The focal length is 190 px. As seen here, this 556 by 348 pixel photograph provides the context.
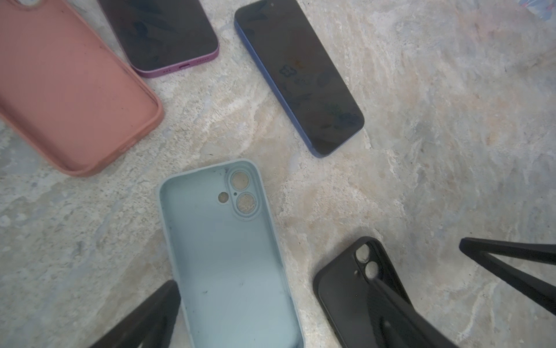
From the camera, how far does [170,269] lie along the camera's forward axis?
0.136 m

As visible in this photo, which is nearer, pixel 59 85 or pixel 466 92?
pixel 59 85

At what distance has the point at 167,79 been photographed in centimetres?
15.6

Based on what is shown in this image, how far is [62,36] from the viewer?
5.33 inches

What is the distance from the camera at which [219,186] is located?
15.3 centimetres

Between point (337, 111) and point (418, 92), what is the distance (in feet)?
0.441

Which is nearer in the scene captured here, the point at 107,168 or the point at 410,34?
the point at 107,168

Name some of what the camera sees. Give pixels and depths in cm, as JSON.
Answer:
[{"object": "pale blue case", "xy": [231, 256], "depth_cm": 15.0}, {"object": "blue phone", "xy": [301, 78], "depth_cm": 18.6}, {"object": "marbled table", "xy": [421, 150], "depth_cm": 23.0}]

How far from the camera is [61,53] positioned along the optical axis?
0.134 meters

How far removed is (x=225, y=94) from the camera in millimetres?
169

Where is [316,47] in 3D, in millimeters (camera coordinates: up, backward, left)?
(124, -197, -44)

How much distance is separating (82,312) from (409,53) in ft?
1.296

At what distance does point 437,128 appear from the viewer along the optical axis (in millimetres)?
244

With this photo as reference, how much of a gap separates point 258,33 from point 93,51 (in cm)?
12.8

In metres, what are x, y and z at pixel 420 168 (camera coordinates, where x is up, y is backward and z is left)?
(0.010, -0.224, -0.171)

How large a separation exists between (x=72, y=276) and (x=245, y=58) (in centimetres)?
19.8

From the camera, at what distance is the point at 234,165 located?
0.157 meters

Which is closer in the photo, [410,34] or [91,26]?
[91,26]
